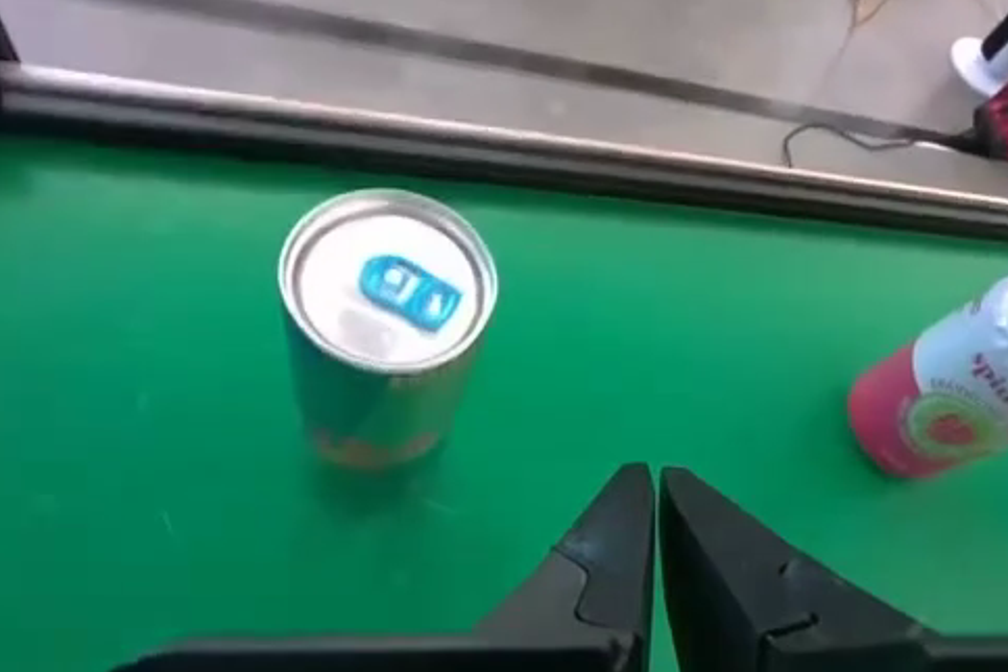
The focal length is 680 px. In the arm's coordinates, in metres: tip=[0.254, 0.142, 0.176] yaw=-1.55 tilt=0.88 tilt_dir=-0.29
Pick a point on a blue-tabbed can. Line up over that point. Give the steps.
Blue-tabbed can: at (387, 324)
Going straight down, the gripper lands at: (463, 627)
Gap right in the image ≈ -0.045 m
Gap up in the image ≈ 0.050 m
Image right, in the arm's axes = (cos(yaw), sin(yaw)) = (cos(-1.55), sin(-1.55)) = (0.021, -1.000)
Image up, in the arm's axes = (-sin(yaw), cos(yaw)) = (1.000, 0.021)
Move = gap right * image right + gap up * image up = -0.045 * (0.021, -1.000) + 0.050 * (1.000, 0.021) = (0.049, 0.046) m
New position = tip + move = (0.254, 0.142) + (0.049, 0.046) = (0.303, 0.188) m
Distance to move = sqrt(0.049^2 + 0.046^2) = 0.067 m
Lined up before the move (within 0.02 m)? 0.067 >= 0.02, so no
